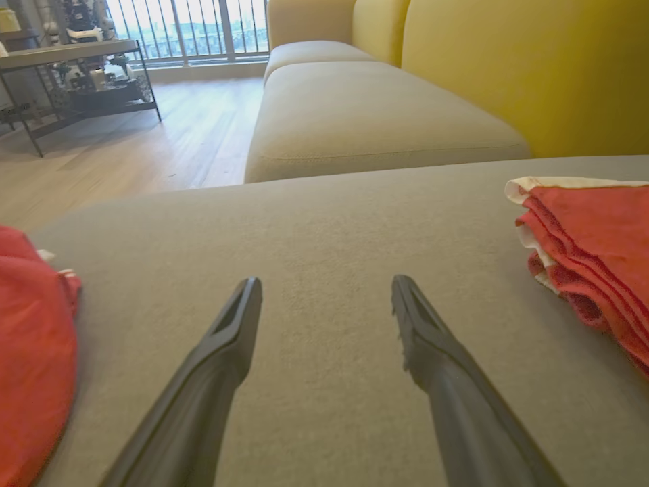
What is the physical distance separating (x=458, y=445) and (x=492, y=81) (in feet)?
2.807

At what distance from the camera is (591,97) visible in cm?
51.3

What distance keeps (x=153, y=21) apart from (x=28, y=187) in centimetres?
214.7

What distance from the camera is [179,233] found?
31.5 centimetres

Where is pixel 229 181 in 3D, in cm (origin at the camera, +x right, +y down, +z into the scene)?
(-34.8, -22.7, 119.2)

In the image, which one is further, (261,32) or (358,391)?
(261,32)

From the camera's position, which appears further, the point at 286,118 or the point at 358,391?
the point at 286,118

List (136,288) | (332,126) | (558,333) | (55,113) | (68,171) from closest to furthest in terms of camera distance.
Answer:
(558,333) < (136,288) < (332,126) < (68,171) < (55,113)

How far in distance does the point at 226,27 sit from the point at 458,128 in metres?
2.829

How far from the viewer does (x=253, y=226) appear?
31.4cm

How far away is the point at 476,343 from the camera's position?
0.646 ft

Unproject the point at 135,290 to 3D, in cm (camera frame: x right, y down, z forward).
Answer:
(-14.5, 3.6, 25.0)

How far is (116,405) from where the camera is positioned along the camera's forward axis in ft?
0.584

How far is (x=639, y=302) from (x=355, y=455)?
0.163 metres

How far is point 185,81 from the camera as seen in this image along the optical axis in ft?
8.872

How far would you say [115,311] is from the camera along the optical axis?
233 mm

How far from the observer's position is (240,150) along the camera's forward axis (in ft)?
4.703

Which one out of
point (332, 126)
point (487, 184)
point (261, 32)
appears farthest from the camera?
point (261, 32)

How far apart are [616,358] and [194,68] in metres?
3.242

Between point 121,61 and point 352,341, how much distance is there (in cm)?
262.7

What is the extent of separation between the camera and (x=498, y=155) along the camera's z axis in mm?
599

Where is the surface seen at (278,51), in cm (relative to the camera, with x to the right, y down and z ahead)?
(-26.2, -107.4, 179.3)

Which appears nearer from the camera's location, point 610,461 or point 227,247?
point 610,461
